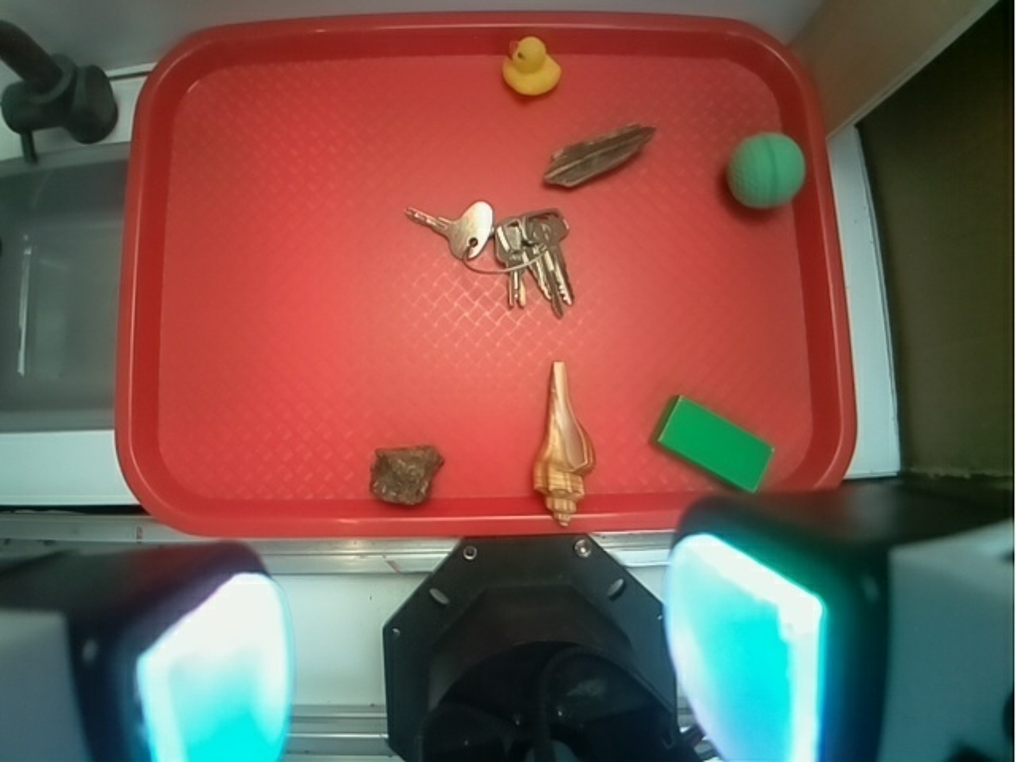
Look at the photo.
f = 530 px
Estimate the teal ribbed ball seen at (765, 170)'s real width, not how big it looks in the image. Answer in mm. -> 44 mm.
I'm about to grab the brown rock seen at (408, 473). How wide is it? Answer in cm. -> 3.3 cm.
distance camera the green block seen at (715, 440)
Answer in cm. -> 28.1 cm.
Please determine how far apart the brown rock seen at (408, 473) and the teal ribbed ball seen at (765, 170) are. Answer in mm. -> 258 mm.
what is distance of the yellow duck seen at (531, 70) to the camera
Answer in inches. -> 11.8 in.
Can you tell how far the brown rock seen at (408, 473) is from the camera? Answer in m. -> 0.263 m.
